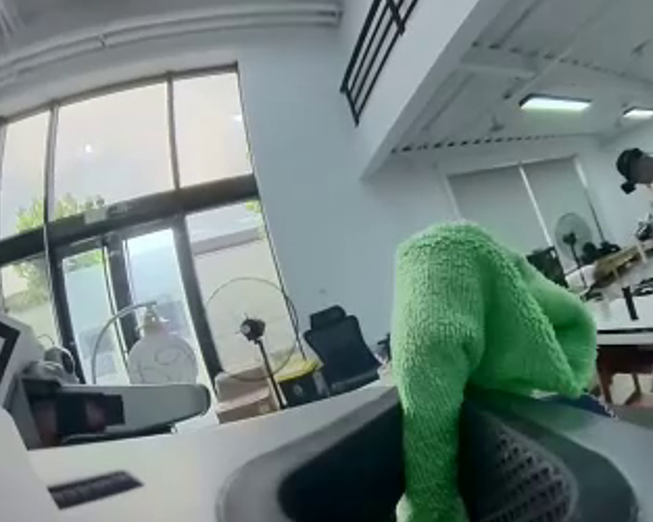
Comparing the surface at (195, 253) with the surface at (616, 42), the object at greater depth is the surface at (195, 253).
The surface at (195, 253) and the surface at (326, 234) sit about 4.9ft from each other.
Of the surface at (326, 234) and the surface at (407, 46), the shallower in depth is the surface at (407, 46).
